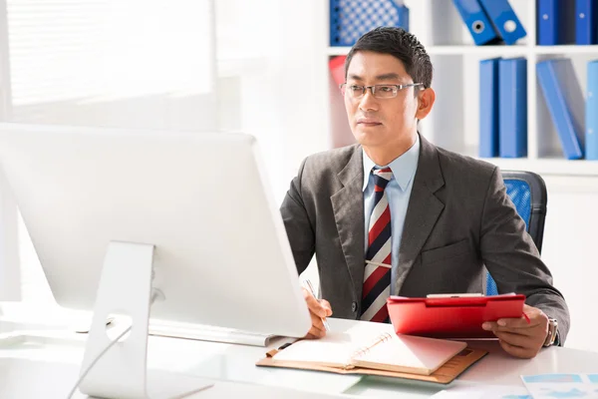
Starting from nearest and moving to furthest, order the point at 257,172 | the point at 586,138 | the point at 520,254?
the point at 257,172, the point at 520,254, the point at 586,138

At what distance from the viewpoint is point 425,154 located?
2.20 m

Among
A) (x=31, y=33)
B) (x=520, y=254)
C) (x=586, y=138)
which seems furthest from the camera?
(x=586, y=138)

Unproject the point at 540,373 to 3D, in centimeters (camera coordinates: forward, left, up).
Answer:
(163, -42, -30)

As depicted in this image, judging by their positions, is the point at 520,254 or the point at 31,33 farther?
the point at 31,33

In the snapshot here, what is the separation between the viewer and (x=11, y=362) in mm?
1756

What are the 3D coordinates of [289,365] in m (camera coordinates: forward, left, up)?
(1.68, 0.02, -0.30)

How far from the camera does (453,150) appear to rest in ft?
12.2

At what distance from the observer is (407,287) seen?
84.0 inches

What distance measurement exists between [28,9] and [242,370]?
132 cm

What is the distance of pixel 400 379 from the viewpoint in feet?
5.27

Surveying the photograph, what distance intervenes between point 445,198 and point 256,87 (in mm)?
1908

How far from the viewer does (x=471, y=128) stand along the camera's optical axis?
3.75 meters

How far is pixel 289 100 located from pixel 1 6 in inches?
65.8

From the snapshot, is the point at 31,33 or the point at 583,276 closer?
the point at 31,33

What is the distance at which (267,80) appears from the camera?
3.93 m

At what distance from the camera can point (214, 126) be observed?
3527 millimetres

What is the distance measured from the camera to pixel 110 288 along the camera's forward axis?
1557 mm

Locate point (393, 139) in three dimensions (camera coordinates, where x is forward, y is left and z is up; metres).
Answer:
(2.17, -0.22, 0.14)

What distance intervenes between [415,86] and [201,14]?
1.39 metres

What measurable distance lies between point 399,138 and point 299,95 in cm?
175

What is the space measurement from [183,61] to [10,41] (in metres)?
0.93
